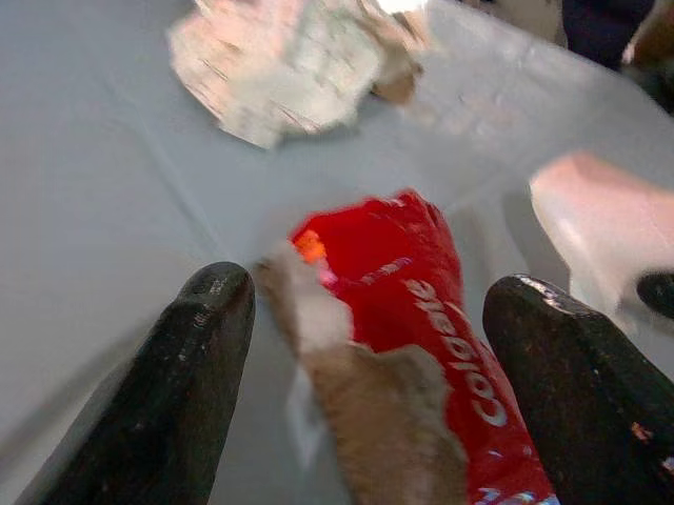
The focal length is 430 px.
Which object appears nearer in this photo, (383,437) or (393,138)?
(383,437)

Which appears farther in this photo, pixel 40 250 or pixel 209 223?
pixel 209 223

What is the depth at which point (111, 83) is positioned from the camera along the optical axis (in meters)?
0.197

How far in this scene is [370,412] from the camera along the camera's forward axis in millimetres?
110

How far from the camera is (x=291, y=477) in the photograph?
10.5cm

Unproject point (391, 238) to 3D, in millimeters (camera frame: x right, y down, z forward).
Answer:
(16, -3, 131)

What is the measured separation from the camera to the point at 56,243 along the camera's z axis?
131 mm

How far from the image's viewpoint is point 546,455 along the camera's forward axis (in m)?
0.075

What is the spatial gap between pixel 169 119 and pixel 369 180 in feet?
0.314

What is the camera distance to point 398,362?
11.4 centimetres

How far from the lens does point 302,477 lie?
0.347ft

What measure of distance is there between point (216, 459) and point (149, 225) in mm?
96

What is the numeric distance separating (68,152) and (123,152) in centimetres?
1.8

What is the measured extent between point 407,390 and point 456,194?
14.6 centimetres

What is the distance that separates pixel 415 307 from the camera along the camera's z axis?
118mm

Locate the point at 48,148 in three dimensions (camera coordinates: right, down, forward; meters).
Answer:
(-0.106, -0.037, 0.157)

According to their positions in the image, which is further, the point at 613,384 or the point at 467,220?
the point at 467,220

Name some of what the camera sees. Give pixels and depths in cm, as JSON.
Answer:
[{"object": "red packet", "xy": [422, 304], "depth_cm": 11.9}]
